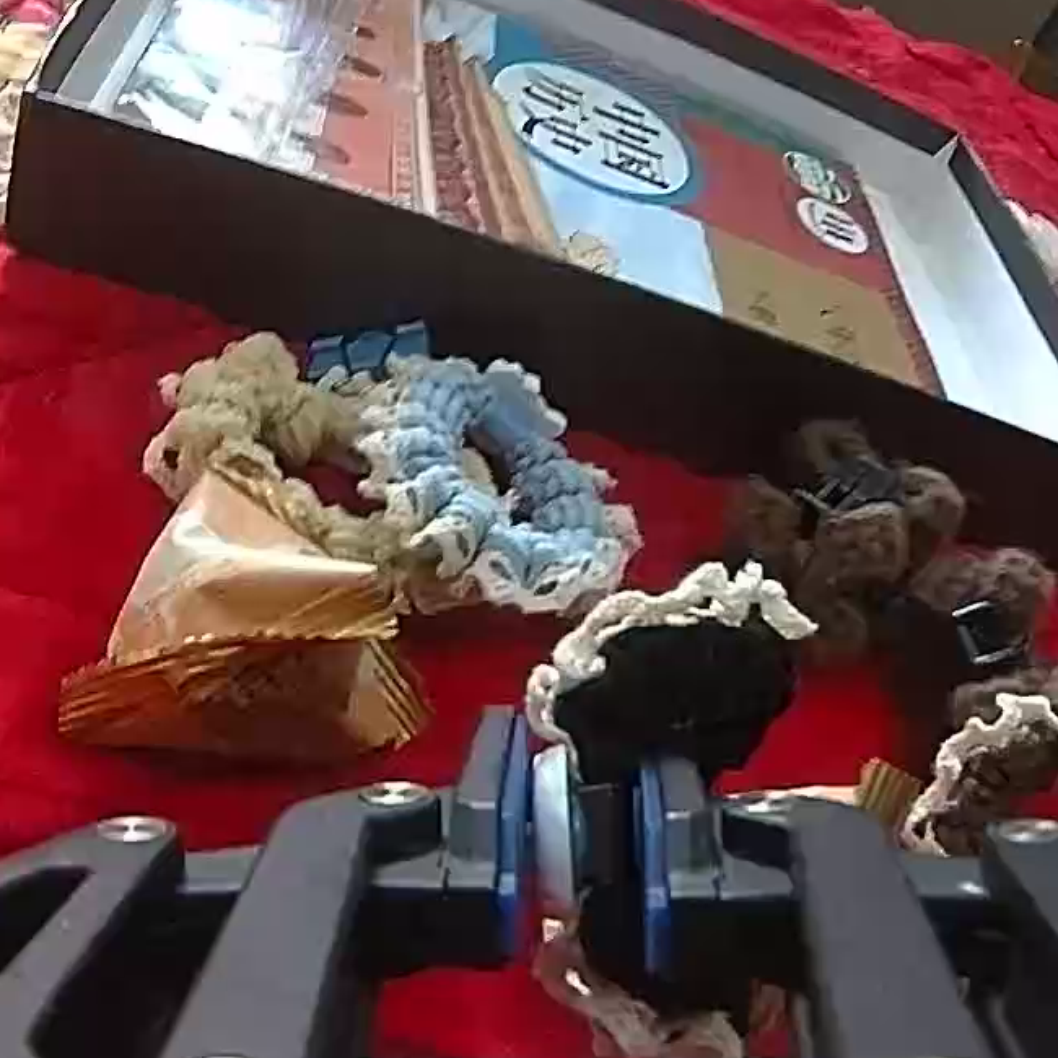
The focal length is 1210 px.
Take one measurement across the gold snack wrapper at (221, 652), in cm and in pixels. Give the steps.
Actual span ≈ 4.6 cm
Edge pixels: (129, 594), (375, 749)
Apparent span = √((375 − 129)² + (749 − 594)²) = 291 px
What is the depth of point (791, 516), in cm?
26.4
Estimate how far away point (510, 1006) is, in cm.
17.6
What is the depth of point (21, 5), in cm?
31.2
